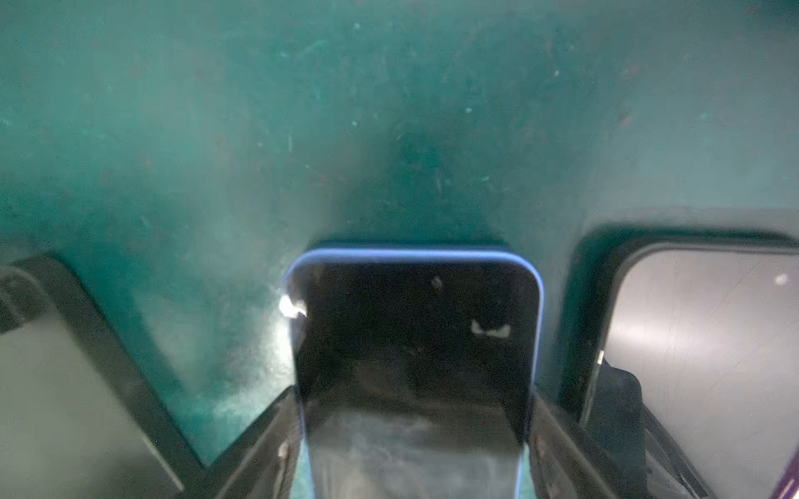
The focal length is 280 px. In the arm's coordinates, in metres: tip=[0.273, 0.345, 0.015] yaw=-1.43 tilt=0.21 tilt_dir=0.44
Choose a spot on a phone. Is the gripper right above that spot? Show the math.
Phone: pixel (415, 328)
Spot straight below the gripper: (407, 402)
Gap right in the image ≈ 0.002 m
Gap up in the image ≈ 0.029 m
Image right, in the arm's axes = (cos(yaw), sin(yaw)) = (cos(-1.43), sin(-1.43)) = (0.140, -0.990)
Image up, in the arm's axes = (-sin(yaw), cos(yaw)) = (0.990, 0.140)
Move = gap right · image right + gap up · image up = 0.002 · (0.140, -0.990) + 0.029 · (0.990, 0.140) = (0.029, 0.002) m
Target = tip + move = (0.273, 0.345) + (0.029, 0.002) = (0.302, 0.347) m
Distance to move = √(0.029² + 0.002²) = 0.029 m
Lined up (within 0.02 m)? 0.029 ≥ 0.02, so no
